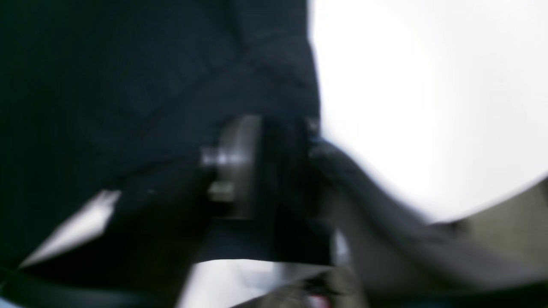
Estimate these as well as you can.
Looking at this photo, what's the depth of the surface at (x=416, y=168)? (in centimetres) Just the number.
16.0

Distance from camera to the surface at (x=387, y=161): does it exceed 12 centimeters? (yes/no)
Yes.

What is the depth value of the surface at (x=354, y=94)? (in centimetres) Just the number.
16.6

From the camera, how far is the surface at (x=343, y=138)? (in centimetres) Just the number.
16.7

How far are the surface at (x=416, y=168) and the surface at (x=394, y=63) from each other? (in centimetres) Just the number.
7.3

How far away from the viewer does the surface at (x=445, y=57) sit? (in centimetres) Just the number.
15.6

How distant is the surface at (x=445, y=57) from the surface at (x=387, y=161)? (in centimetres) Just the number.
7.9

